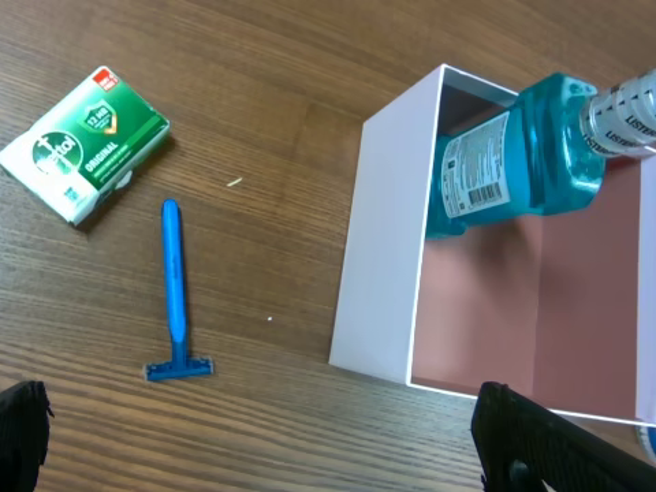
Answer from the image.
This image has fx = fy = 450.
Among the blue mouthwash bottle near [518, 166] and the blue razor near [185, 366], the end effector's fingertips are closer to the blue razor.
Measured at the fingertips, my distance to the green box near [73, 157] is 213 mm.
